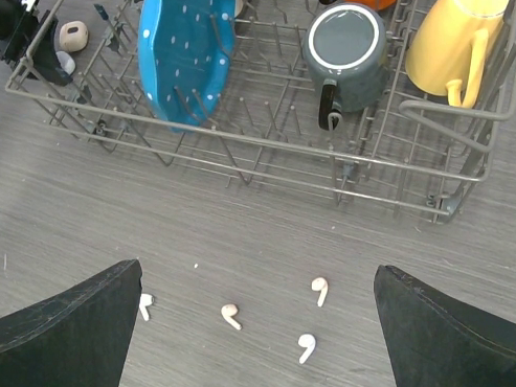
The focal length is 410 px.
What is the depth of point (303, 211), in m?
0.500
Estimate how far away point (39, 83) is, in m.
0.663
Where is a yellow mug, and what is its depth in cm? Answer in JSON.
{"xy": [455, 37], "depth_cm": 39.4}
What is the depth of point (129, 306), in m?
0.137
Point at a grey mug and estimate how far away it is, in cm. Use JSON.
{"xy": [346, 37], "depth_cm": 41.4}
